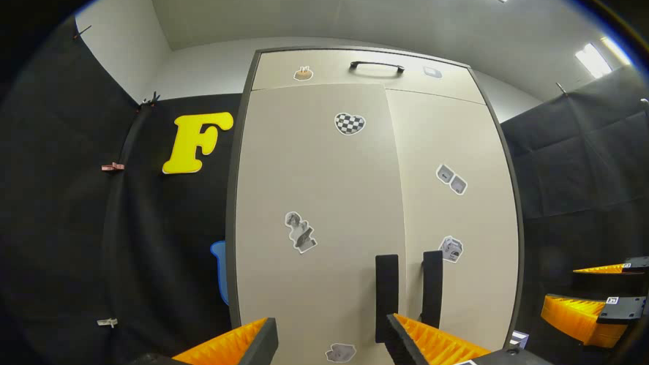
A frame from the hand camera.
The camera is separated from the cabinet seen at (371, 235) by 28.7 centimeters.
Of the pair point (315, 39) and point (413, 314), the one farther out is point (315, 39).
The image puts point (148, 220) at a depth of 69.1 centimeters.
